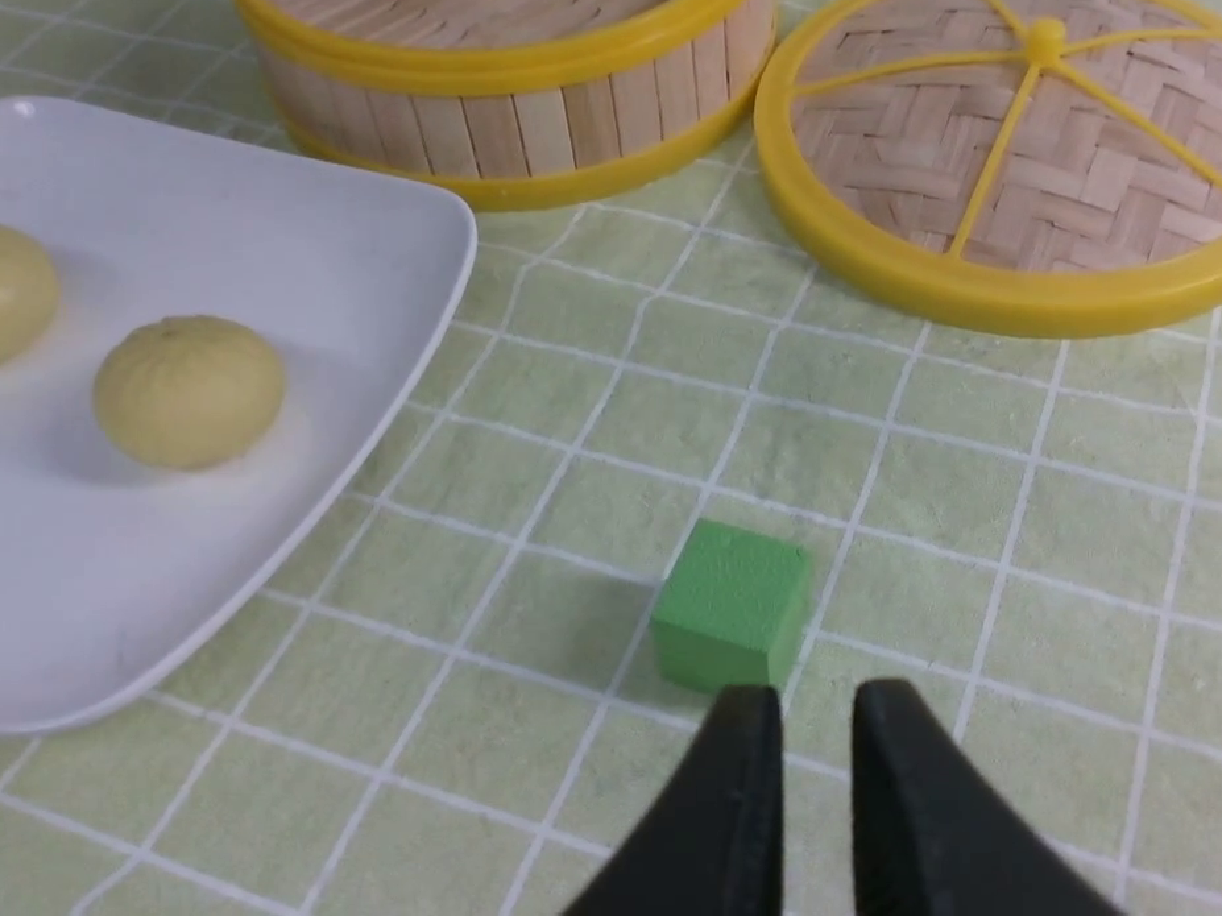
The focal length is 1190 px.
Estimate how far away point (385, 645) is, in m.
0.357
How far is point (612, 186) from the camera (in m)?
0.487
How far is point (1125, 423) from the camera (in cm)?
40.8
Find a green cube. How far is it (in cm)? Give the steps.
Position in the image: (729, 617)
Endpoints: (708, 692), (754, 532)
Span in pixels = √((754 - 708)² + (692 - 532)²) = 166 px
True span ≈ 4.7 cm
Depth = focal length × true span / span in pixels = 1190 × 4.7 / 166 = 33.7 cm
